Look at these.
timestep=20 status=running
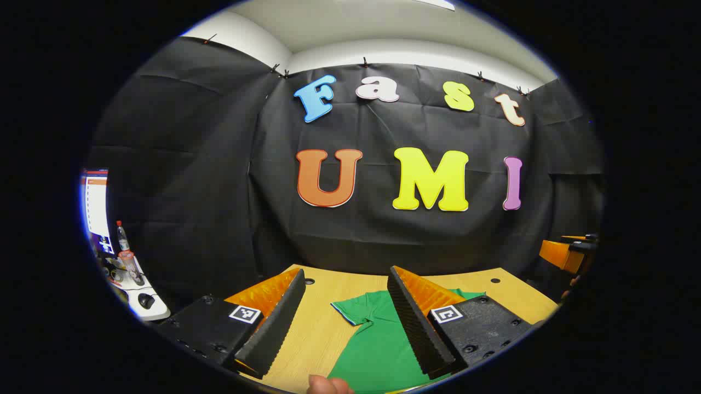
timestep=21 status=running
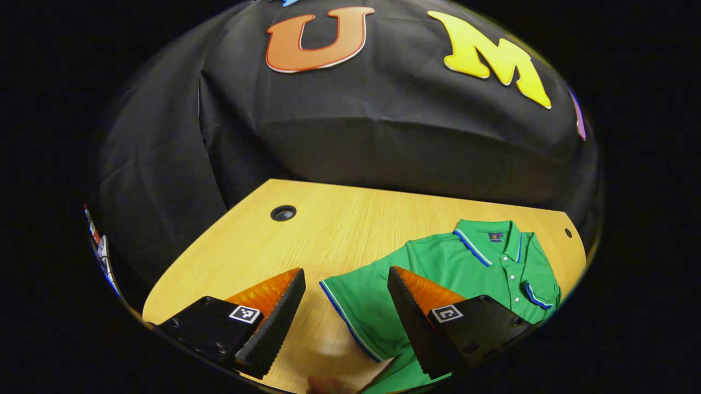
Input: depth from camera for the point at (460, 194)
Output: ~15.1 inches.
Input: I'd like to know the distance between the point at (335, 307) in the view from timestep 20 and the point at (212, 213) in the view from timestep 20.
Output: ~25.3 inches.
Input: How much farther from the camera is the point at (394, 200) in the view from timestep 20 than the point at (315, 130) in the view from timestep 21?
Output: 14.3 inches.
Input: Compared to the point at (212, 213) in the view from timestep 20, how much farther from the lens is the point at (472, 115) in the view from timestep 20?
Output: ~4.4 inches.
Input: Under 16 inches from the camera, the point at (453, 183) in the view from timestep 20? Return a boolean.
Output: False
